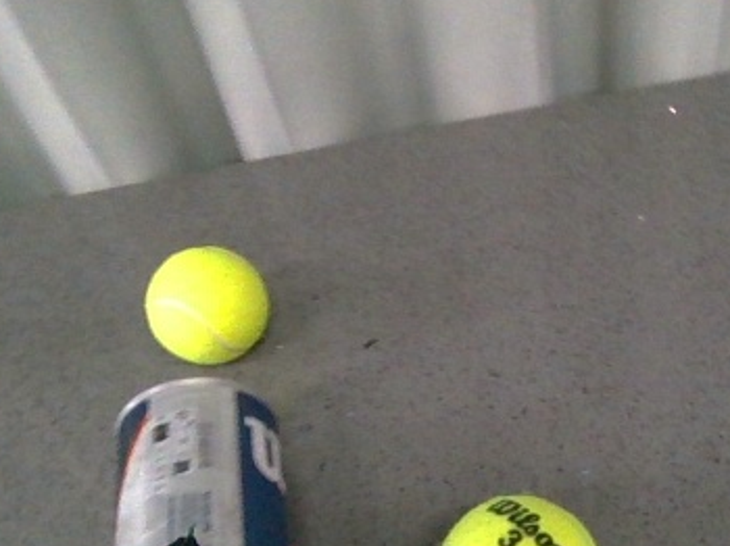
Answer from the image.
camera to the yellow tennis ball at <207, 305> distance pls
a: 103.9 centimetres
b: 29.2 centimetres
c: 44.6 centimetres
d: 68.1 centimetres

c

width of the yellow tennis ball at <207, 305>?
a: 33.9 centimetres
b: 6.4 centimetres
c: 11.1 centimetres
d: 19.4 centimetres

b

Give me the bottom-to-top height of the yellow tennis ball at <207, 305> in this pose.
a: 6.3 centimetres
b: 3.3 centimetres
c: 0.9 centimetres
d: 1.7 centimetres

a

